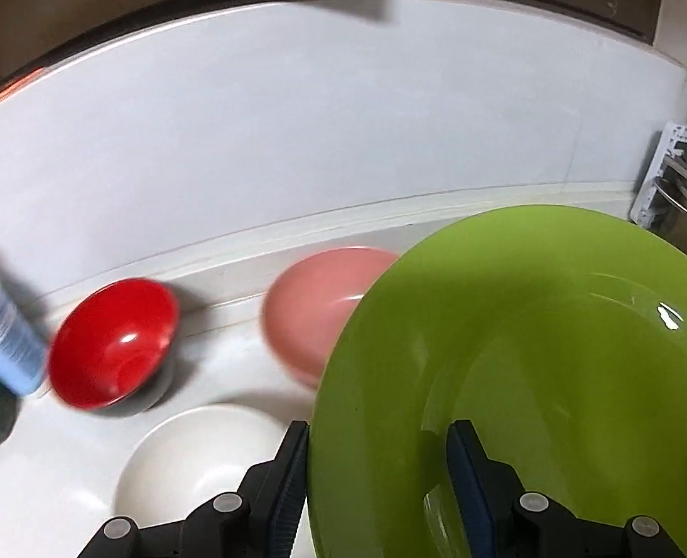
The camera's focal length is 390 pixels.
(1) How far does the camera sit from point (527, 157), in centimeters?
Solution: 34.4 cm
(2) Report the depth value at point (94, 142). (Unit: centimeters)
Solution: 23.1 cm
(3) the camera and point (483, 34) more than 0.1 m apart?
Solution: yes
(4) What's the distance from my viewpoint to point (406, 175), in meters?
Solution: 0.330 m
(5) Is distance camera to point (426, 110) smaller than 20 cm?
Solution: no
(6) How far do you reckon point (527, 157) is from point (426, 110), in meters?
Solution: 0.128 m
